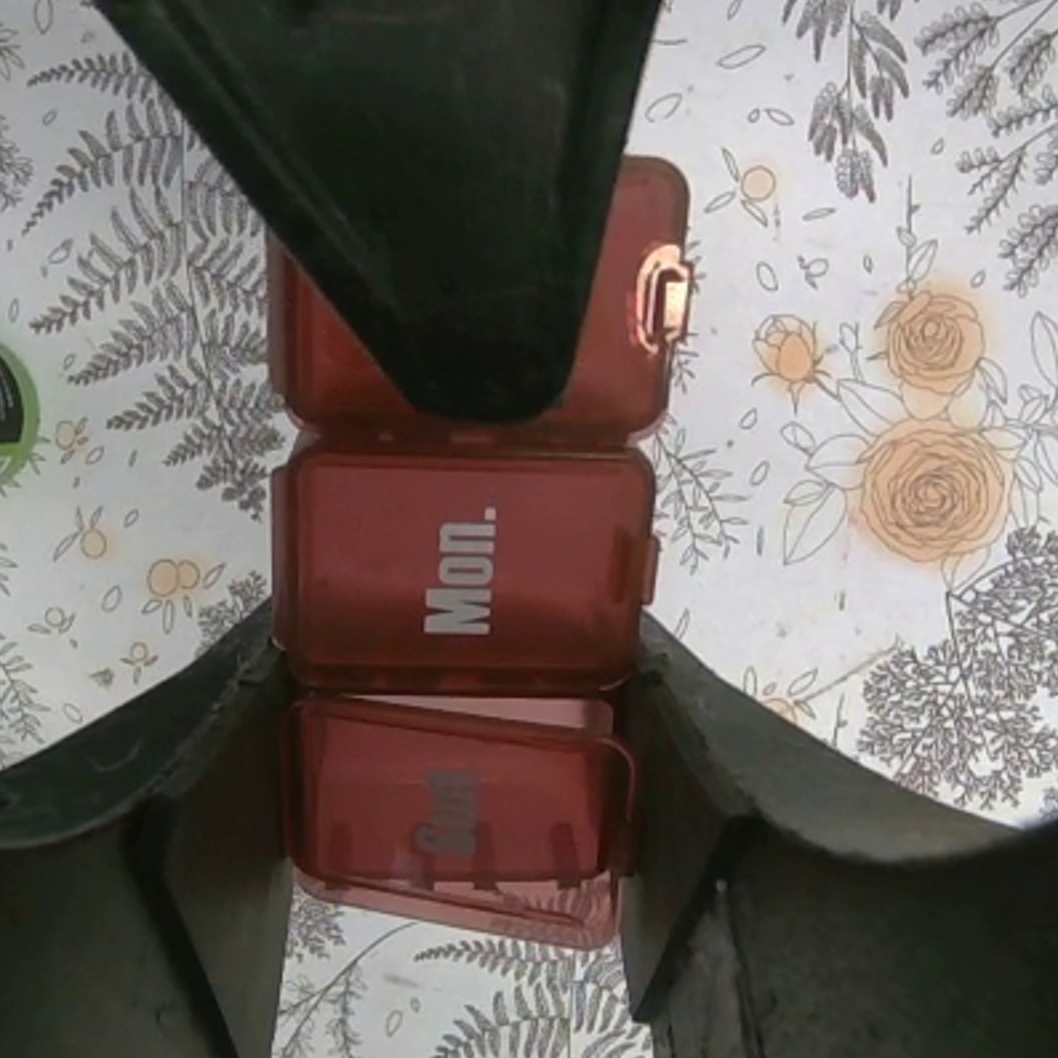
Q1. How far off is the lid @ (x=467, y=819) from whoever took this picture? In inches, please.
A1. Roughly 4.5 in.

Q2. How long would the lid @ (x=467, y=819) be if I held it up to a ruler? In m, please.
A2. Around 0.038 m long.

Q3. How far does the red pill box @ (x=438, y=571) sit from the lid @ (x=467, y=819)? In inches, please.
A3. About 1.1 in apart.

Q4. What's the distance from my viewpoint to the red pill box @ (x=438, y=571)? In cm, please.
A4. I'd estimate 10.8 cm.

